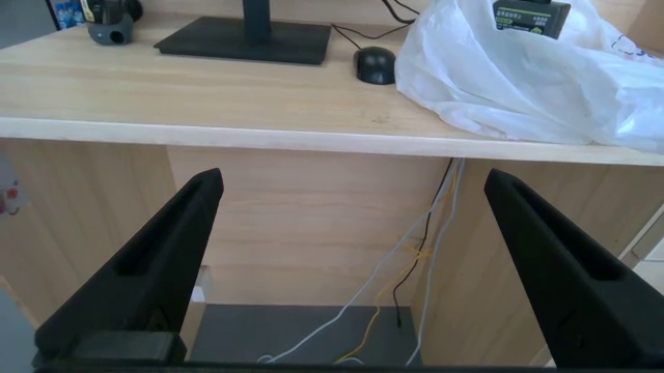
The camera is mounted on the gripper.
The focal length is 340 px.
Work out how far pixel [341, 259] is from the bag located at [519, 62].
About 85.8 centimeters
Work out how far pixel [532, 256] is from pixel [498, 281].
About 65.1 centimeters
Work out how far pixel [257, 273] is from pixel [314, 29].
About 79.9 centimeters
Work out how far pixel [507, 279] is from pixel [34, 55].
About 81.7 centimeters
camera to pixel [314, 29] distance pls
About 54.4 centimeters
